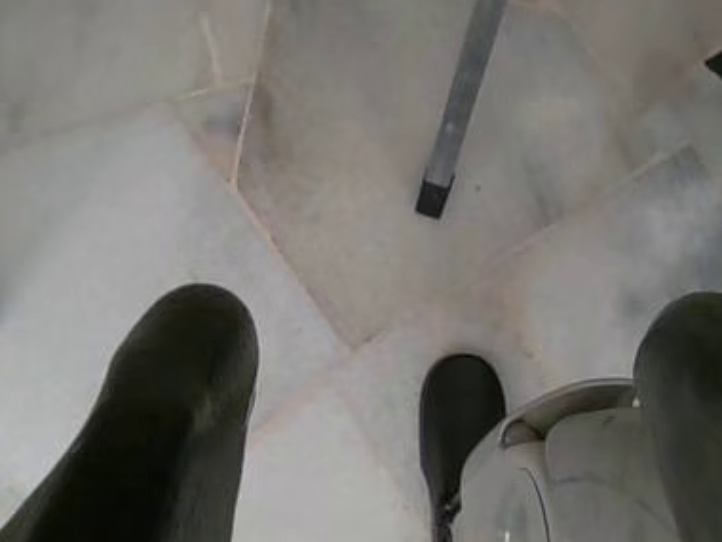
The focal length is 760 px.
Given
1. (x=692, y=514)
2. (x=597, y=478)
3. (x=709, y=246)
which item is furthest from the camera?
(x=709, y=246)

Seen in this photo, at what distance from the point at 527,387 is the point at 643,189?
0.182 m

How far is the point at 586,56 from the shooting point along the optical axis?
0.613 meters

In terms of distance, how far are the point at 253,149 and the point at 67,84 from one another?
15.3cm

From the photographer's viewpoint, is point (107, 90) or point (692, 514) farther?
point (107, 90)

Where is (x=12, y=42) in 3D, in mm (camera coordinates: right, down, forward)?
(-270, -177, 616)

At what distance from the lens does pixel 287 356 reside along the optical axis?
596 mm

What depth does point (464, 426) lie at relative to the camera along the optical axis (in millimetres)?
556

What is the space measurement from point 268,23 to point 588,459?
48.3 centimetres

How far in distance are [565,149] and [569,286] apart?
0.357 ft

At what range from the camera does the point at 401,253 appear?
60.1 cm

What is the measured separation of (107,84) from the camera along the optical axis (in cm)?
61.3

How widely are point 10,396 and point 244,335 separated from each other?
0.562 m

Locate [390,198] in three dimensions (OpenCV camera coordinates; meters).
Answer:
(0.025, -0.056, 0.605)

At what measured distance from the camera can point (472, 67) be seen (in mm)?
516

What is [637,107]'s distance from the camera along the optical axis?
609 mm

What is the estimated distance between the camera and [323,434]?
59.1cm

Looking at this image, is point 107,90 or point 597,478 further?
point 107,90

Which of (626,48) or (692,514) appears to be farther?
(626,48)

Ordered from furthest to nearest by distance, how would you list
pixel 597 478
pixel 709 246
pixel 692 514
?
pixel 709 246, pixel 597 478, pixel 692 514

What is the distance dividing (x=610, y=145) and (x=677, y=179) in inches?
2.35

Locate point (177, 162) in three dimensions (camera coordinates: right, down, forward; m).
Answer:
(-0.141, -0.083, 0.608)

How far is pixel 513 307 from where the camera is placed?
597mm
